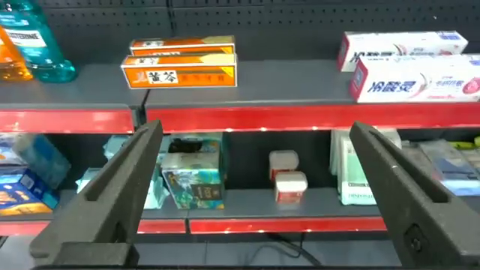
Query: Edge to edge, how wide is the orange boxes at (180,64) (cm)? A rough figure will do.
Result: It measures about 5 cm.
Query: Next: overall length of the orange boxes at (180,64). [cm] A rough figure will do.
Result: close to 18 cm
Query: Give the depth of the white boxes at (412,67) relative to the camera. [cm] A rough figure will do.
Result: I'd estimate 35 cm.
